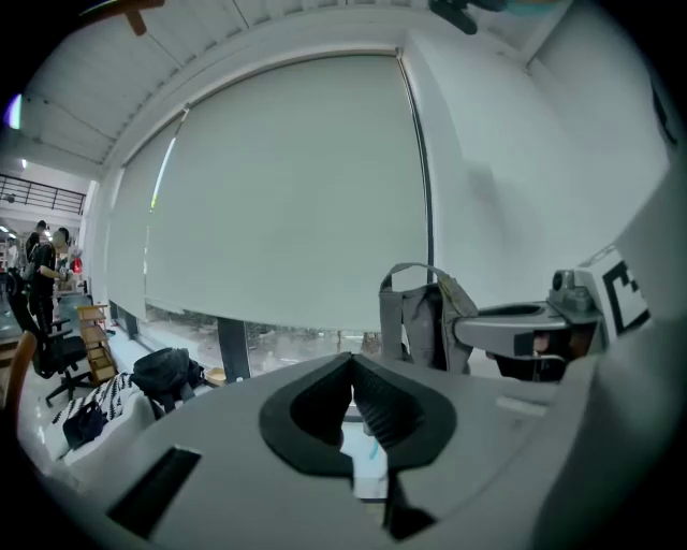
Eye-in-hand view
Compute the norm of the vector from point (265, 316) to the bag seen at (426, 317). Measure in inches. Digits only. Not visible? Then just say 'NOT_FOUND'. 23.8
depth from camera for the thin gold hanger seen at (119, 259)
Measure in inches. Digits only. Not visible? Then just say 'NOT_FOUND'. NOT_FOUND
